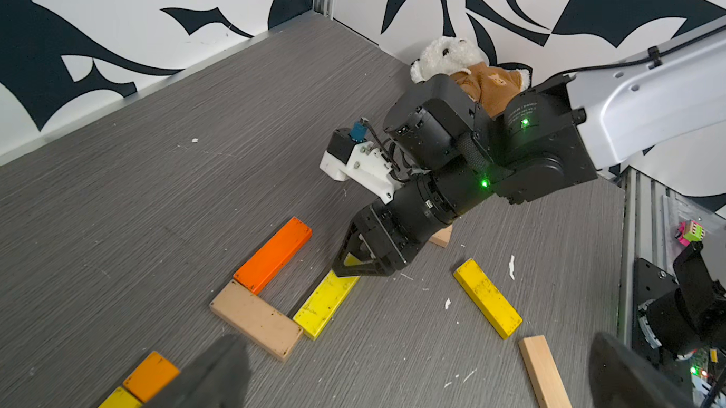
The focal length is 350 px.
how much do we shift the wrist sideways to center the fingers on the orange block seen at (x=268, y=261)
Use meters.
left: 0.155 m
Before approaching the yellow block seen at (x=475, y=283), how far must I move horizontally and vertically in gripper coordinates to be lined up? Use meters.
right: 0.083 m and down: 0.241 m
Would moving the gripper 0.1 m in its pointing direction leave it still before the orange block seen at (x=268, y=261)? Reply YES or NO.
YES
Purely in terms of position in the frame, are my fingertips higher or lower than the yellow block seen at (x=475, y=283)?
lower
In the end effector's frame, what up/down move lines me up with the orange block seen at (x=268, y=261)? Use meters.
down: 0.185 m
